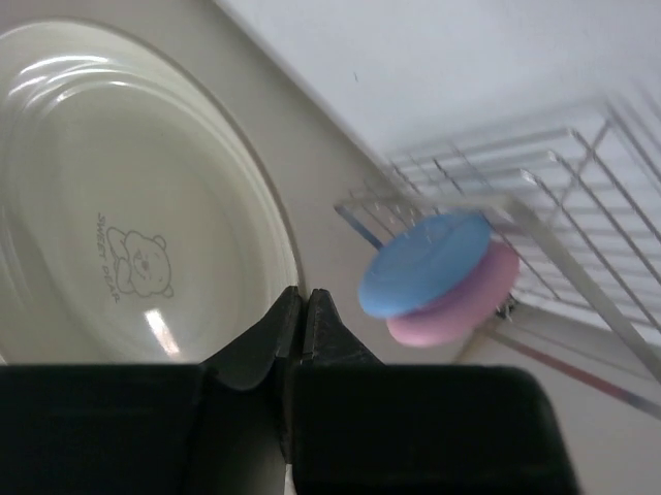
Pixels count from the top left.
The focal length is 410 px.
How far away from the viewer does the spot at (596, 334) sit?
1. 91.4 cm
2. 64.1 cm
2
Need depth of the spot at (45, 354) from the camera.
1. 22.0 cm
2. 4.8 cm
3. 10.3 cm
1
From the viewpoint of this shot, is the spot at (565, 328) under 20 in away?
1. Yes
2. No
2
